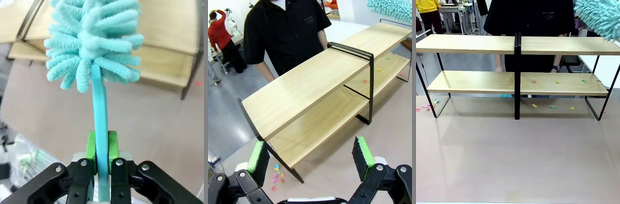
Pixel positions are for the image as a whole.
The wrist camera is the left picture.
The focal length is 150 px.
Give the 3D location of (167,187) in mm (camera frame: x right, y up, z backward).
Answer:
(39, -50, -74)

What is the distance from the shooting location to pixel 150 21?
0.22 metres

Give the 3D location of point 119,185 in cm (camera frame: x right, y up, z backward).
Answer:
(1.0, -4.7, -7.8)

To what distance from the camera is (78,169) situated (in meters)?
0.09

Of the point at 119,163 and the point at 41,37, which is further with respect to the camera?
the point at 41,37

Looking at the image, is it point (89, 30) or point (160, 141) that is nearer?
point (89, 30)

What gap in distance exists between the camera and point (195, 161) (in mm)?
431

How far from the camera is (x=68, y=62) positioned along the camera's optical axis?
11.5cm

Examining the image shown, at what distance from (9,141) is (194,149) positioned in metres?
2.51

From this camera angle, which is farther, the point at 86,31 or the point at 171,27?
the point at 171,27

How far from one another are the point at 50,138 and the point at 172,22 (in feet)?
2.18

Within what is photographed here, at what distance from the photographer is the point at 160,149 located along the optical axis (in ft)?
1.60

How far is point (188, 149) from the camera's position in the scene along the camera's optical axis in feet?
1.47

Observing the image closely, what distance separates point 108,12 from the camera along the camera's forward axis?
0.331 feet

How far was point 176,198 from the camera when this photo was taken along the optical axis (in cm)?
6.6

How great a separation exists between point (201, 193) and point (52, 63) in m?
1.57

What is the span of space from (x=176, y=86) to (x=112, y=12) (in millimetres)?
475
